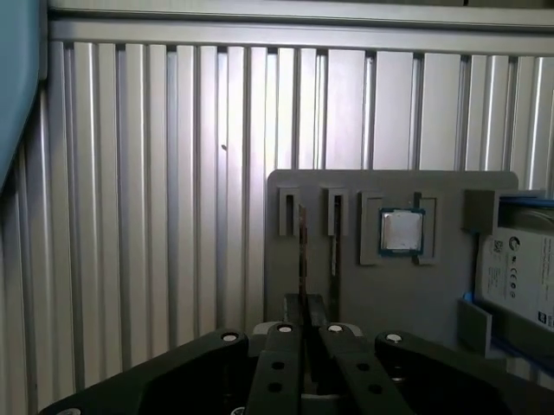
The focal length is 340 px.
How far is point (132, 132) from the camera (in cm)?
27.2
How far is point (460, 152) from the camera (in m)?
0.28
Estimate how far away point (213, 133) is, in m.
0.27
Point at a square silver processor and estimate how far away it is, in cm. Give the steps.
Position in the image: (401, 225)
Edges: (381, 230), (421, 230)
Size in pixels = 421 - 381 = 40 px
Actual size ~ 3.2 cm
Distance = focal length * actual size / size in pixels = 340 * 3.2 / 40 = 27.2 cm
